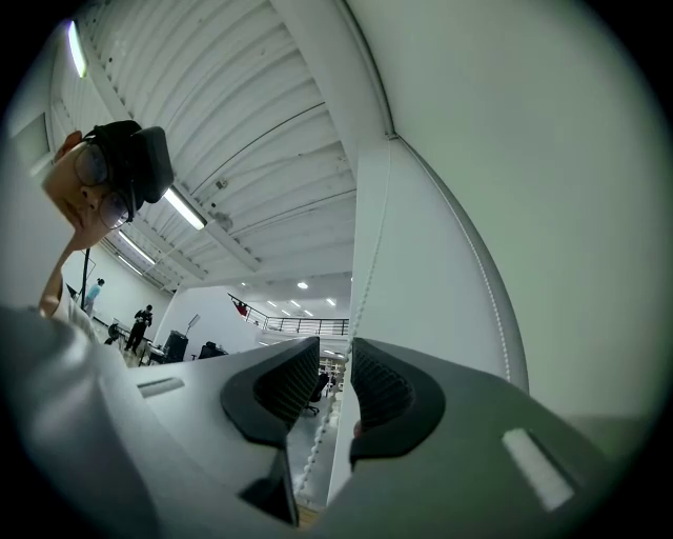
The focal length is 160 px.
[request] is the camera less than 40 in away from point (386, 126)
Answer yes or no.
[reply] yes
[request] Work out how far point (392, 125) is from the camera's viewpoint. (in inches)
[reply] It's about 22.6 in away.
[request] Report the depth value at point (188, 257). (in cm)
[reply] Estimated at 245.2 cm.
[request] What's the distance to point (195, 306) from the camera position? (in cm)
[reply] That's 319.2 cm.
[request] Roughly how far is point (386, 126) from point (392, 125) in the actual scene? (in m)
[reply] ~0.031 m
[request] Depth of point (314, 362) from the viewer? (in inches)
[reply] Maybe 3.9 in.
